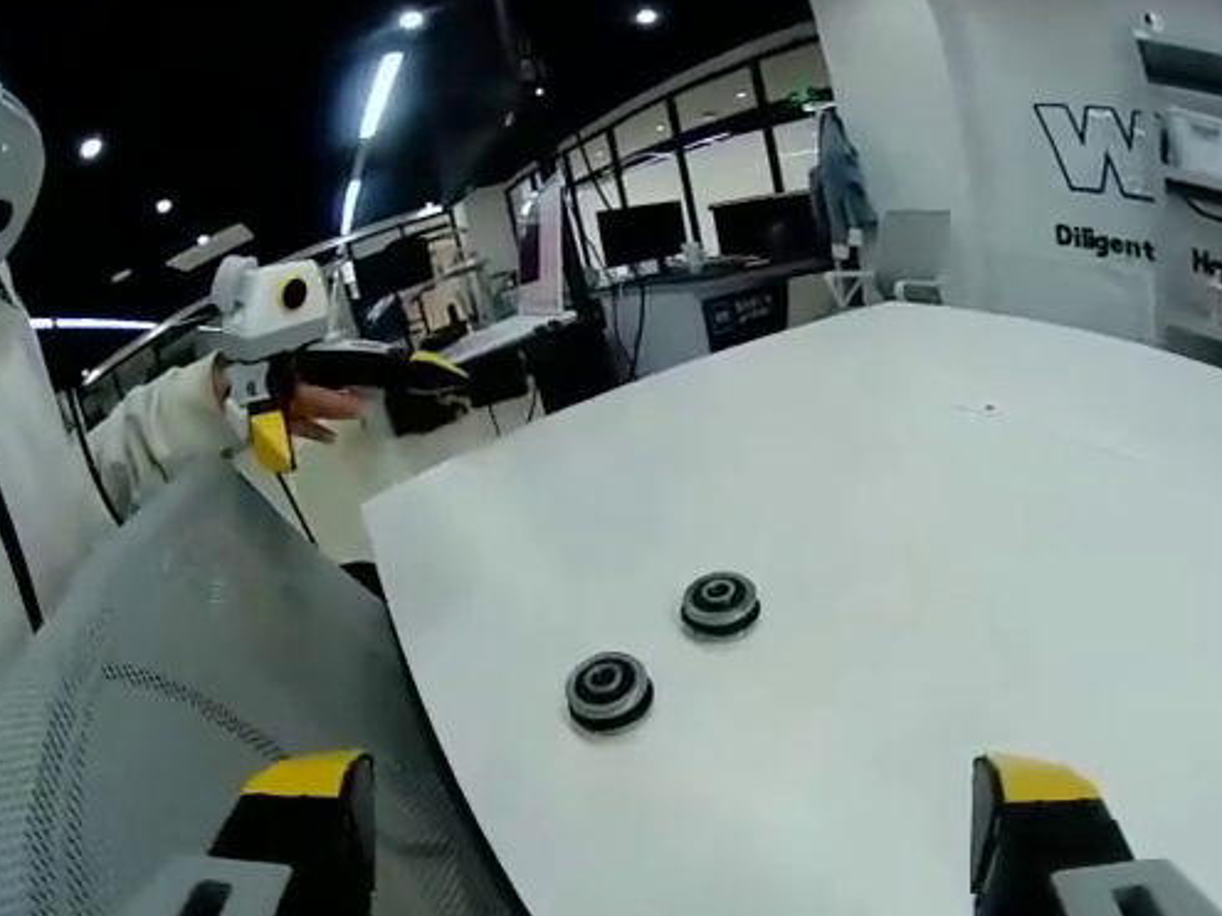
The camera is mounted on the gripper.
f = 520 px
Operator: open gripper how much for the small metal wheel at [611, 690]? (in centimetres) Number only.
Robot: 4.1
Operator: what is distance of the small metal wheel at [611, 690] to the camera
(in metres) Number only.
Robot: 0.240
